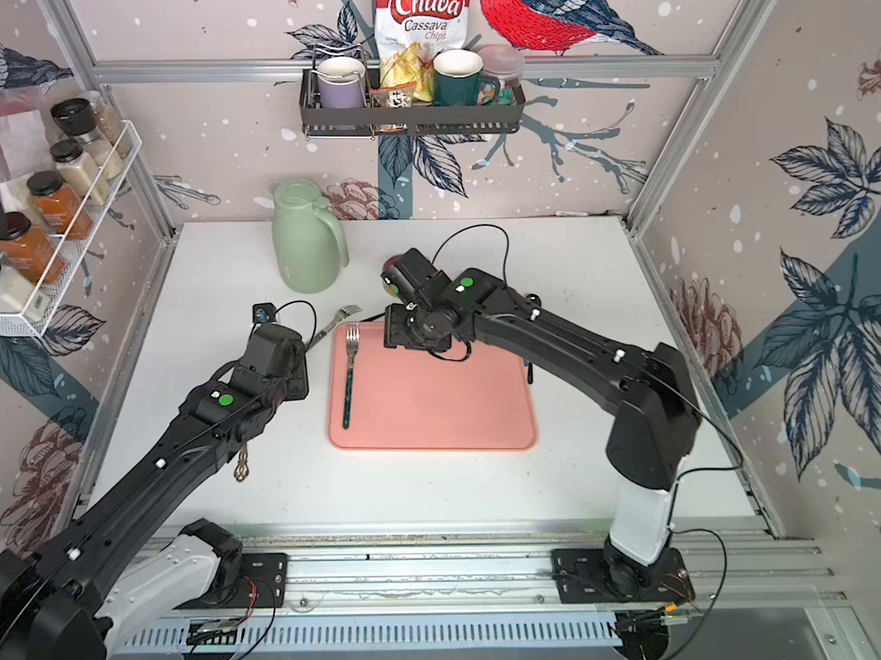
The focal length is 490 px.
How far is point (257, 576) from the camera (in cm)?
74.4
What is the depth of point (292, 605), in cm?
73.5
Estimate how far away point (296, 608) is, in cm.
72.8
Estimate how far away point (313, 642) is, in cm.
69.9
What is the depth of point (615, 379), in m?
0.488
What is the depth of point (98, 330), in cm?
99.2
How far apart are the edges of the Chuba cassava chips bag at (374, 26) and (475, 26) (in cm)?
18.4
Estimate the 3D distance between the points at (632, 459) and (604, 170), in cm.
87.9
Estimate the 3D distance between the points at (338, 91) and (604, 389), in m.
0.611
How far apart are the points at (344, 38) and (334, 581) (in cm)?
94.2
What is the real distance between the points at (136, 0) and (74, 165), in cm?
32.6
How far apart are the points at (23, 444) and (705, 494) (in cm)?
112.1
